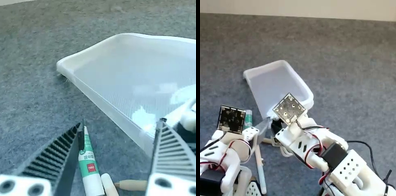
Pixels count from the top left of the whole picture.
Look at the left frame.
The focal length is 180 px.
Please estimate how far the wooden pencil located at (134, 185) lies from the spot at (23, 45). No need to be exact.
0.30 m.
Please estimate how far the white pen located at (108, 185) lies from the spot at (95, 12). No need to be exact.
0.32 m.
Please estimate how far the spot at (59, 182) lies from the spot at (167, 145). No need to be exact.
0.06 m.
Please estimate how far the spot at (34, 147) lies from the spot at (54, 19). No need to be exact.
0.27 m.
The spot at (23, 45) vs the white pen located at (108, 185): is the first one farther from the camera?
Yes.
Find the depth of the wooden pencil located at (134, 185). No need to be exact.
0.20 m.
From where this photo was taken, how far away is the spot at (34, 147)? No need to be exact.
0.23 m.
